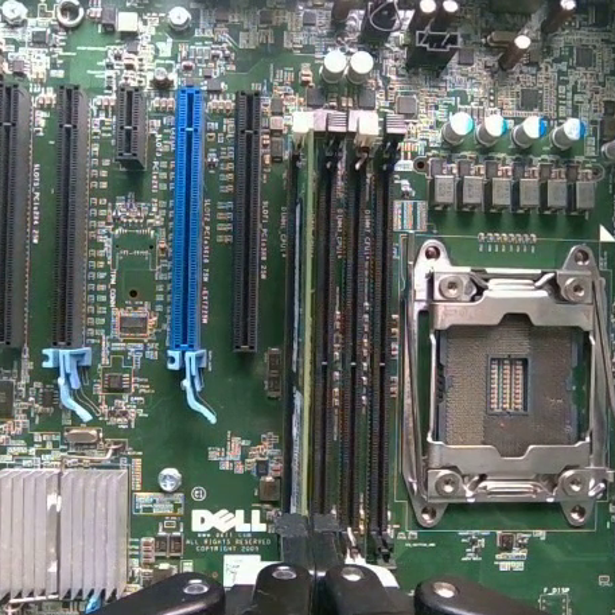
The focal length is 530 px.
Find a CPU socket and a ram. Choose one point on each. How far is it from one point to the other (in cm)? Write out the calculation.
CPU socket: pixel (512, 377), depth ≈ 19.3 cm
Ram: pixel (307, 337), depth ≈ 18.7 cm
Difference across the image ≈ 7.7 cm
Depth difference = 19.3 − 18.7 = 0.6 cm
Total distance = √(difference across the image² + depth difference²) = √(7.7² + 0.6²) = 7.7 cm
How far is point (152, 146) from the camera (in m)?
0.191
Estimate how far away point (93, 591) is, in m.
0.184
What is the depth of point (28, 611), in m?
0.186
